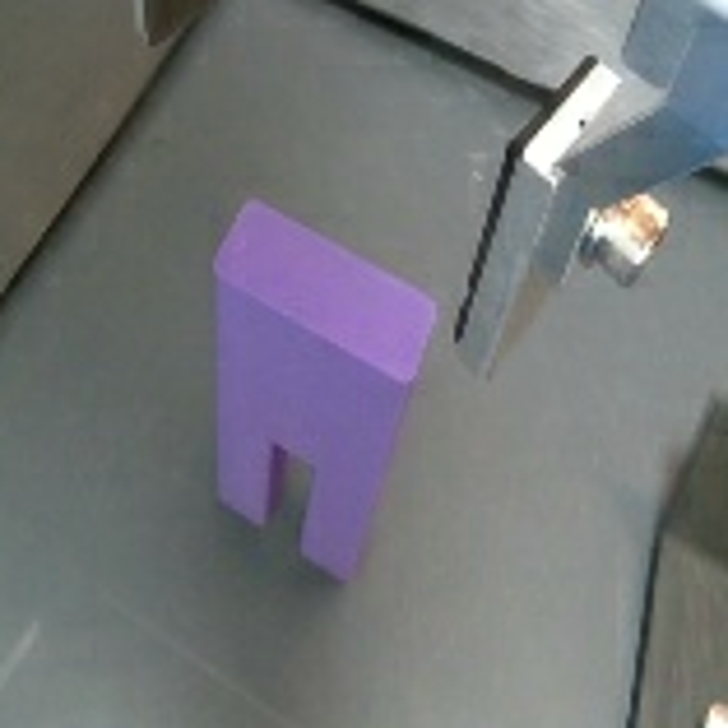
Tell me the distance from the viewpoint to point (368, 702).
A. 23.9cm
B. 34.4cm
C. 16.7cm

A.

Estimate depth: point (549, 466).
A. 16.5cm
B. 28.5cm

B.

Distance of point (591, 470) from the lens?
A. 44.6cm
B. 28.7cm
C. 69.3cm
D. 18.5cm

B.

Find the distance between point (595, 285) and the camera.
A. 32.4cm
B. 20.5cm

A.

